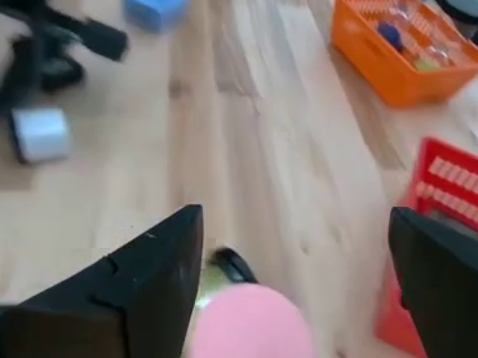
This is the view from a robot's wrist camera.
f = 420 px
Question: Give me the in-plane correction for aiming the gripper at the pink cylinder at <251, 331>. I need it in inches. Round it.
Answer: Left: 1 in, then down: 2 in.

